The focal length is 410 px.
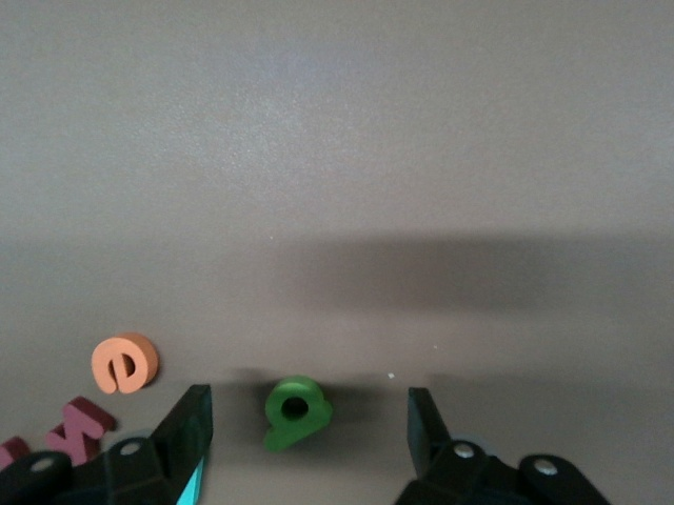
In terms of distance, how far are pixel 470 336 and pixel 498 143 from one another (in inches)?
3.03

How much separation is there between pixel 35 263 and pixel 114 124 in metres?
0.072

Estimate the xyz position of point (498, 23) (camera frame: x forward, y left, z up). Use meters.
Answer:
(0.150, -0.059, 0.086)

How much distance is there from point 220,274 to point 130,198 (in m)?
0.050

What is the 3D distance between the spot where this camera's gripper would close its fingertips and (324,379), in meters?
0.013

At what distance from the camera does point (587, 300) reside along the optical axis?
6.30 inches

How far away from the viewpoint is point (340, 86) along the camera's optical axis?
0.158 meters

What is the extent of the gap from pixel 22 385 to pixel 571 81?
0.266 meters

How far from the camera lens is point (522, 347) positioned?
6.48 inches

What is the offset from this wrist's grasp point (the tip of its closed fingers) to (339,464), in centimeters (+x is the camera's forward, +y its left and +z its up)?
(1.5, -1.1, -3.3)

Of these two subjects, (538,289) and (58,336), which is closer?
(538,289)

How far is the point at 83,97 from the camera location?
0.167 metres

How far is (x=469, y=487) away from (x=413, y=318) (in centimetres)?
7.8

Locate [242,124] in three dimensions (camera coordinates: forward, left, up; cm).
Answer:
(16.3, 3.9, 5.2)

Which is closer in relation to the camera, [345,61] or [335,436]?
[345,61]

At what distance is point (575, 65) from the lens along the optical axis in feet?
0.490

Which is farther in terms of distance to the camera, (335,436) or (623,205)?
(335,436)

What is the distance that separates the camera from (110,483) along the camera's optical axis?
0.321 ft

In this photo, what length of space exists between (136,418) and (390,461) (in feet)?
0.380

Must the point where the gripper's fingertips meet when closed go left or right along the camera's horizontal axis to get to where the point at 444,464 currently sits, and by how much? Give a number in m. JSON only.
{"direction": "right", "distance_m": 0.038}

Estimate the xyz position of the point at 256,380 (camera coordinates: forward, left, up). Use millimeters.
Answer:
(177, 36, -55)

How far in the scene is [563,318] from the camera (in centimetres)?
16.2

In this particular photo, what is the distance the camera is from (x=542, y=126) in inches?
6.03

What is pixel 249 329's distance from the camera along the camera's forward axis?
0.174 metres

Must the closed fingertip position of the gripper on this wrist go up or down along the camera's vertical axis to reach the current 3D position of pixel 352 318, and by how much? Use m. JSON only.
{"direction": "up", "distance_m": 0.033}
